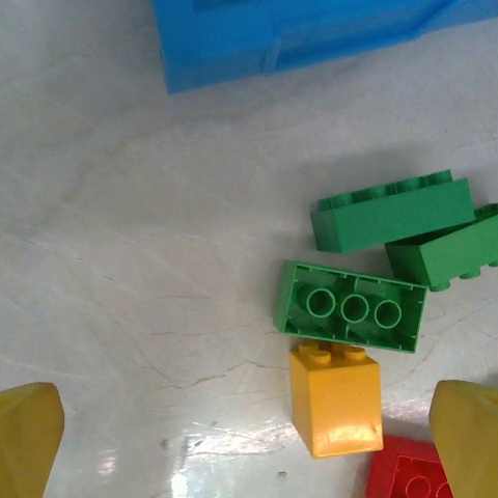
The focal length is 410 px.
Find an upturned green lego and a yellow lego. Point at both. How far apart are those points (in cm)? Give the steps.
Upturned green lego: at (352, 307), depth ≈ 18.8 cm
Yellow lego: at (333, 398), depth ≈ 17.1 cm
Gap across the image ≈ 3.8 cm
Depth gap = 18.8 - 17.1 = 1.7 cm
Straight-line distance = √(gap across the image² + depth gap²) = √(3.8² + 1.7²) = 4.2 cm
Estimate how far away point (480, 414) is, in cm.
7.5
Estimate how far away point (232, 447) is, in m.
0.198
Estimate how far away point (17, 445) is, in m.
0.076
